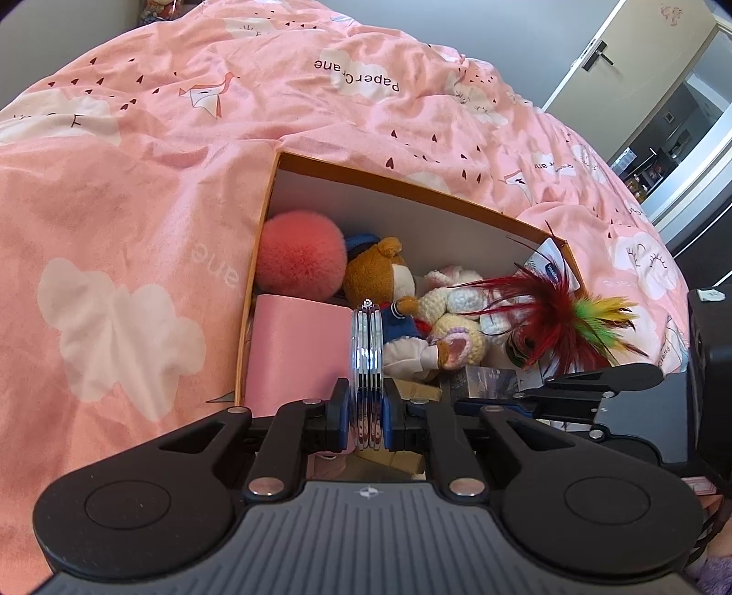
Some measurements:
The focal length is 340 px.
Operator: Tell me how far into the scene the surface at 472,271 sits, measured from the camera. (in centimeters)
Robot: 35.0
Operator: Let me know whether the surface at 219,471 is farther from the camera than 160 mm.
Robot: no
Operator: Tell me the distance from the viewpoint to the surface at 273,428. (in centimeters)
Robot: 8.6
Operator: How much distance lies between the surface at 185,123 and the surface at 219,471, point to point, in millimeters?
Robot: 424
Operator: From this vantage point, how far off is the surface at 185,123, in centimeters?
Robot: 33.5
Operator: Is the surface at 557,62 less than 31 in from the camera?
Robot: no
